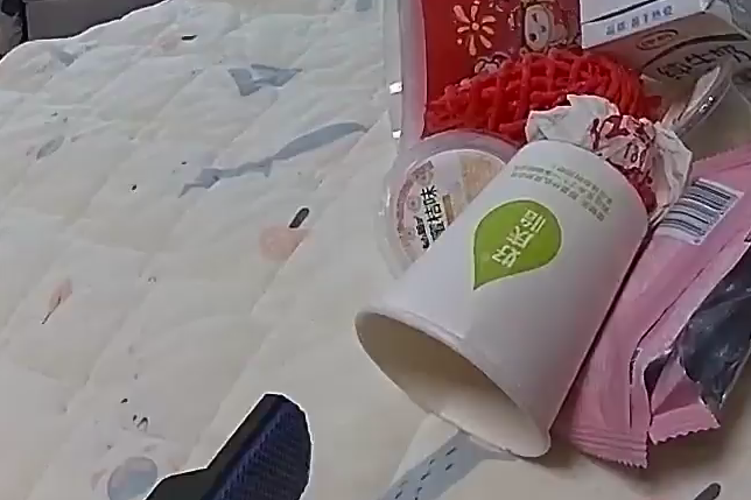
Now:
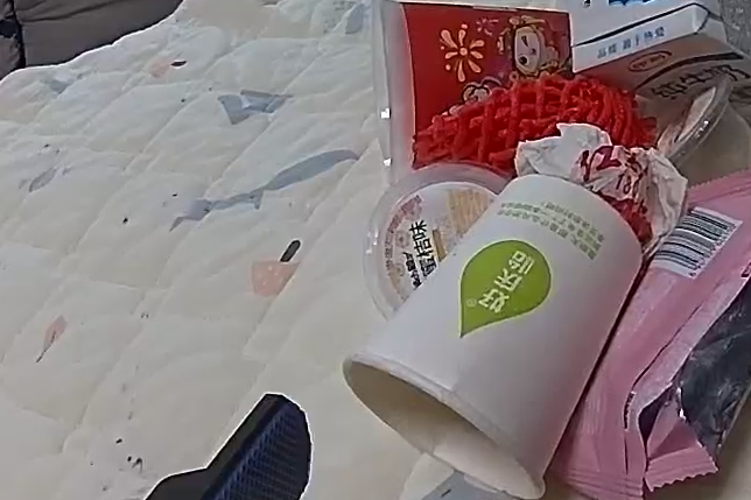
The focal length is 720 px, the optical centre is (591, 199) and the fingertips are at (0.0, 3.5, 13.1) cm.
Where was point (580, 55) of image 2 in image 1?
[589, 32]
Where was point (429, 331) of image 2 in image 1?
[442, 284]
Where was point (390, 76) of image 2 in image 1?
[402, 49]
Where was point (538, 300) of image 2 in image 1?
[548, 257]
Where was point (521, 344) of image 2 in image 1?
[531, 300]
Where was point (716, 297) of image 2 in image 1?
[719, 261]
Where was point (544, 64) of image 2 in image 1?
[553, 41]
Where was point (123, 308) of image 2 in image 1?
[130, 272]
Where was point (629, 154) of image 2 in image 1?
[637, 124]
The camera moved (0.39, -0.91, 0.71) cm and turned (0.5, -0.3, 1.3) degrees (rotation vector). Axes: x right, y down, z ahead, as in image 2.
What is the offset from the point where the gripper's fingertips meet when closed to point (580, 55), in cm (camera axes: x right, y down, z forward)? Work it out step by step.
Same point in image 1: (589, 32)
Lens distortion: too large to triangulate
Depth ≈ 30.1 cm
Right of the camera = (x - centre x) · depth / focal length = (580 - 591) · 30.1 / 720 = -0.5 cm
Down from the camera = (y - centre y) · depth / focal length = (55 - 199) · 30.1 / 720 = -6.0 cm
From the fingertips = (right, down, depth) - fingertips = (-0.5, -6.0, 30.1) - (0.0, 3.5, 13.1) = (-0.5, -9.5, 17.0) cm
Between the fingers? no
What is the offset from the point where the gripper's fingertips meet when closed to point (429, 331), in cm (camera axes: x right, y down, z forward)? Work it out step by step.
Same point in image 1: (442, 284)
Lens distortion: too large to triangulate
Depth ≈ 17.9 cm
Right of the camera ≈ -4.2 cm
Down from the camera ≈ 3.4 cm
From the fingertips = (right, down, depth) - fingertips = (-4.2, 3.4, 17.9) - (0.0, 3.5, 13.1) = (-4.2, -0.1, 4.8) cm
Between the fingers? no
